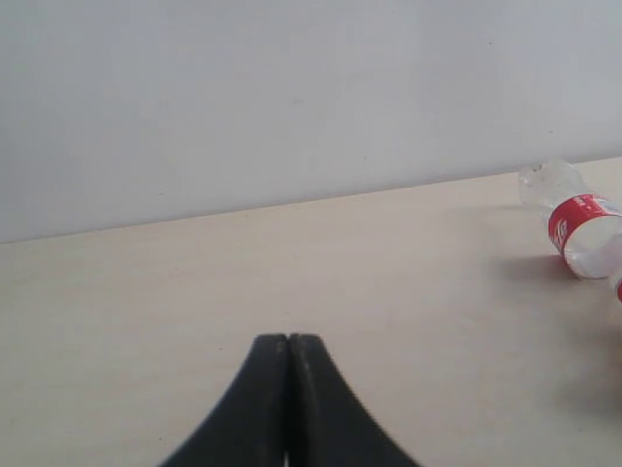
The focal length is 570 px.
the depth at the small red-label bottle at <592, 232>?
roughly 19.4 in
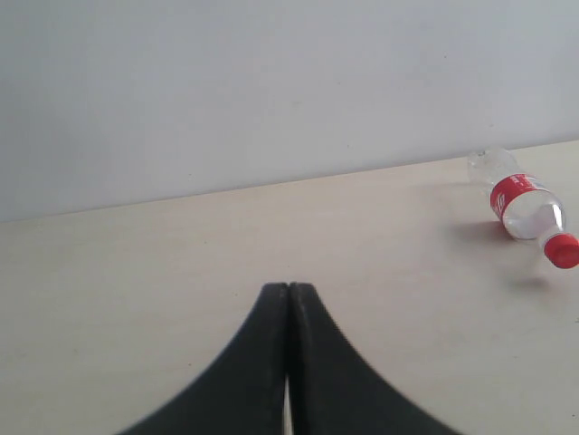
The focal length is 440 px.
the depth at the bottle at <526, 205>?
roughly 19.0 in
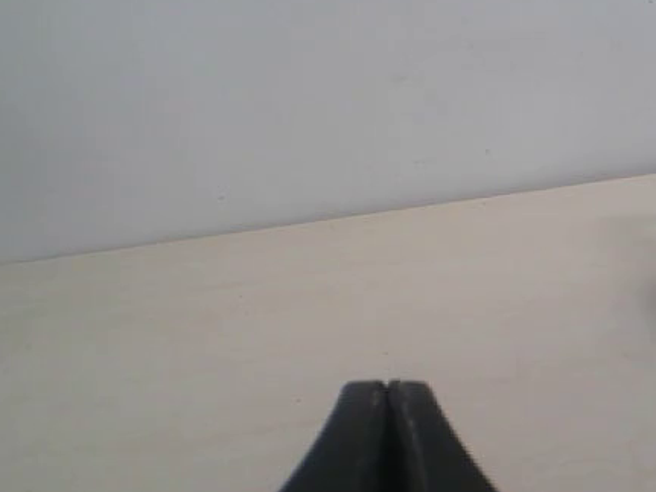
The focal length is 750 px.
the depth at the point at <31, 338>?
roughly 22.5 in
